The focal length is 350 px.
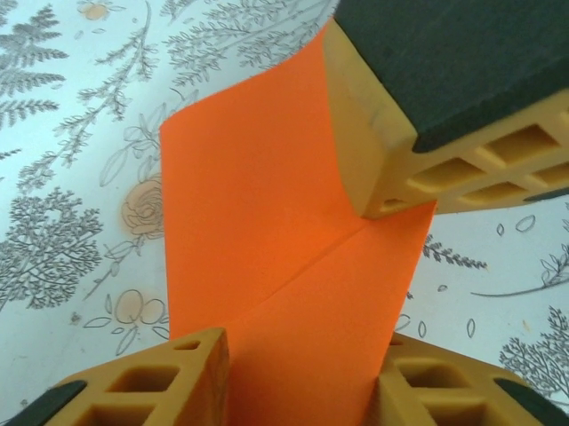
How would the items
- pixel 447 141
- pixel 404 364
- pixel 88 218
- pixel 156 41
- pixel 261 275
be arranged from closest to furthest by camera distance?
1. pixel 447 141
2. pixel 404 364
3. pixel 261 275
4. pixel 88 218
5. pixel 156 41

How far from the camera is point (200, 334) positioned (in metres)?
0.09

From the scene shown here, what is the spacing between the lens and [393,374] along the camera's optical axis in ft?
0.21

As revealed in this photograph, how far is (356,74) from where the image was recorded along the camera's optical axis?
0.06 metres

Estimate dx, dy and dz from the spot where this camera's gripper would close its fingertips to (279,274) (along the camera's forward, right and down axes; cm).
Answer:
(1.6, -0.2, -1.6)

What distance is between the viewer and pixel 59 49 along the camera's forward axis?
0.20 metres

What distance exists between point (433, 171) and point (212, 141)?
103 millimetres

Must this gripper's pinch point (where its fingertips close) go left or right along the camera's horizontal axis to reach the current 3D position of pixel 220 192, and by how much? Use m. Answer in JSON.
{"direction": "left", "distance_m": 0.025}

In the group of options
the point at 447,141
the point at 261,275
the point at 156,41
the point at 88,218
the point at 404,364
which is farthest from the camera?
the point at 156,41

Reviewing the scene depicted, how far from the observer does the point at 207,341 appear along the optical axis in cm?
8.2

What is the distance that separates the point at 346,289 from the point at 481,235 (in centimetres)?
7.2

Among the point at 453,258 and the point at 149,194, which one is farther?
the point at 149,194

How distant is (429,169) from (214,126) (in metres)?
0.11

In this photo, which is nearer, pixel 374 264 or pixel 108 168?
pixel 374 264

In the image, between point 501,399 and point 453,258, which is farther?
point 453,258

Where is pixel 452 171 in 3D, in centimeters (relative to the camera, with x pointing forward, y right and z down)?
(6.2, 3.1, -0.7)

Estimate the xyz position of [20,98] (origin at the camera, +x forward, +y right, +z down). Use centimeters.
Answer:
(18.8, -14.1, -6.2)

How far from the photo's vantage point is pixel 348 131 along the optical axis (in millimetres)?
69

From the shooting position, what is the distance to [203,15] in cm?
19.5

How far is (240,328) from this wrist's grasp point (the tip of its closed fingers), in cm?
1.5

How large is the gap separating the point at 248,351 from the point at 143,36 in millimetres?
183

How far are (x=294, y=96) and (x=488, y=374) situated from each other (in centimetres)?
12.0

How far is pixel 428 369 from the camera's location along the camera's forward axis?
7.1 cm

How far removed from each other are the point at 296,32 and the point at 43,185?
0.14 metres

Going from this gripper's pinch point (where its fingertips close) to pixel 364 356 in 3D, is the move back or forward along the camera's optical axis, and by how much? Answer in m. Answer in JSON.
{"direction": "back", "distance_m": 0.019}

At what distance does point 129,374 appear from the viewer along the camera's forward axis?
0.229 feet

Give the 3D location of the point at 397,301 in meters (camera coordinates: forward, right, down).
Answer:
(0.076, 0.026, 0.019)
